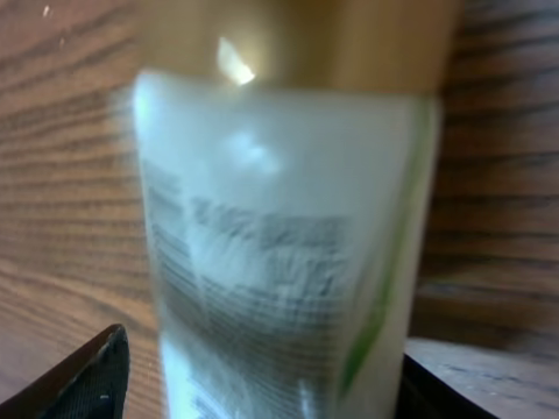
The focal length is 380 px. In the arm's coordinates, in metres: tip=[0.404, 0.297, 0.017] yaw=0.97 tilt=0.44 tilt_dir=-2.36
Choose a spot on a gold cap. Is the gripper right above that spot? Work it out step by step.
Gold cap: at (366, 45)
Where the gripper would land: (268, 300)
Gap right in the image: about 0.022 m
Gap up in the image: about 0.069 m
Image right, in the arm's axes = (cos(yaw), sin(yaw)) = (cos(0.97), sin(0.97)) = (0.565, 0.825)
Image up, in the arm's axes = (-sin(yaw), cos(yaw)) = (-0.825, 0.565)
Move = gap right * image right + gap up * image up = 0.022 * (0.565, 0.825) + 0.069 * (-0.825, 0.565) = (-0.044, 0.057) m
Target = tip + move = (0.404, 0.297) + (-0.044, 0.057) = (0.360, 0.354) m
Distance to move = sqrt((-0.044)^2 + 0.057^2) = 0.072 m
Lined up (within 0.02 m)? 0.072 >= 0.02, so no
